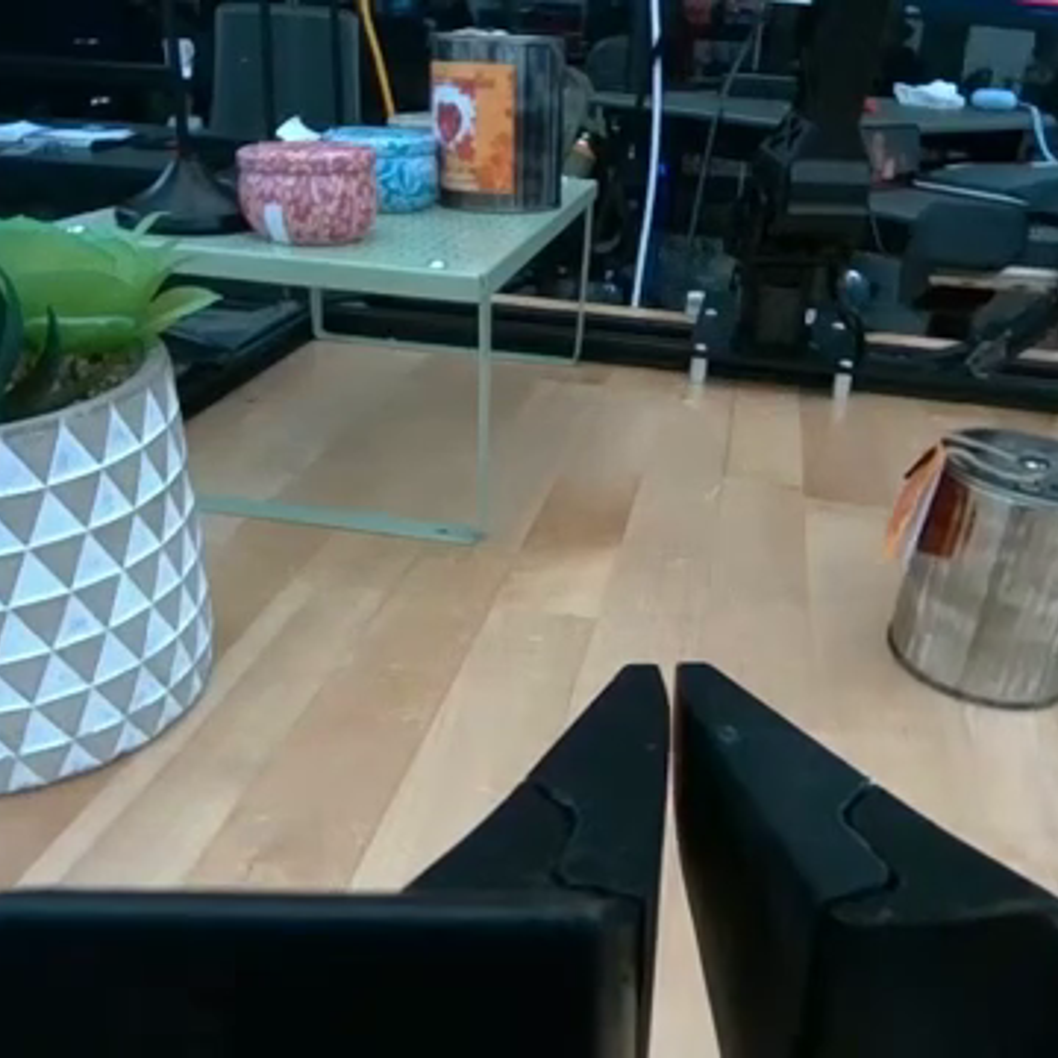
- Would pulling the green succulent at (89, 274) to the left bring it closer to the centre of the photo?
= no
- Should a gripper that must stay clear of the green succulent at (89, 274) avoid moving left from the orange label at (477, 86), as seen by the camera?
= yes
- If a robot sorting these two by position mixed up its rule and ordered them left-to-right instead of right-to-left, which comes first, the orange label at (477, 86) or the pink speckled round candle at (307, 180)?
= the pink speckled round candle
